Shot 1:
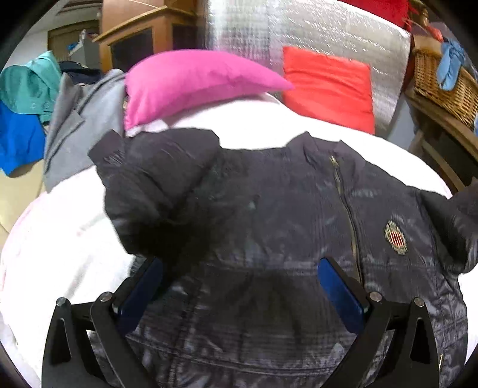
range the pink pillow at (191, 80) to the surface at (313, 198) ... 316 mm
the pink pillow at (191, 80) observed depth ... 297 mm
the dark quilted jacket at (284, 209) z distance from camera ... 224 mm
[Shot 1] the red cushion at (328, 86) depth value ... 530 mm
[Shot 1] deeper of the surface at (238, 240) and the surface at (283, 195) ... The surface at (283, 195)
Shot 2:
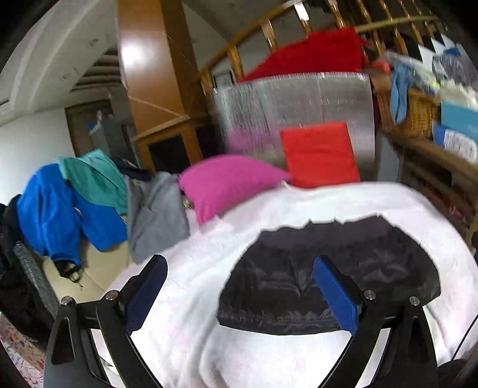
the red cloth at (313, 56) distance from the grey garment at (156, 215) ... 1183 mm
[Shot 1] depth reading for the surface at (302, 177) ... 263 mm
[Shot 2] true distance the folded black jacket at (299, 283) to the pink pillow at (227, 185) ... 412 mm
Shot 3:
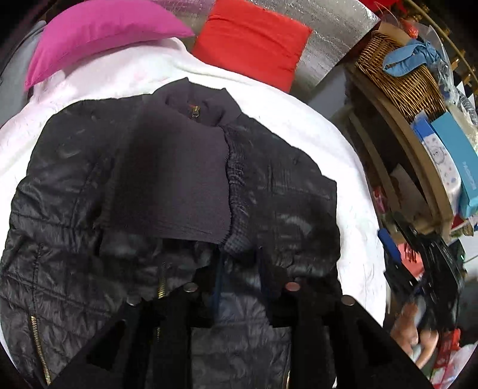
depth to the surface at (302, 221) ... 254 mm
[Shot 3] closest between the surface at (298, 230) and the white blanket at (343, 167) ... The surface at (298, 230)
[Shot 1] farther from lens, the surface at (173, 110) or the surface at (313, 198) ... The surface at (173, 110)
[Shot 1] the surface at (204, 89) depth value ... 319 mm
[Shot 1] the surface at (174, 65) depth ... 286 mm
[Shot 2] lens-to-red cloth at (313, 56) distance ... 725 mm
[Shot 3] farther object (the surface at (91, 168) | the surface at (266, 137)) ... The surface at (266, 137)
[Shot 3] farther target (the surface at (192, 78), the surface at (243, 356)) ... The surface at (192, 78)
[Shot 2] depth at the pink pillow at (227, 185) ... 648 mm
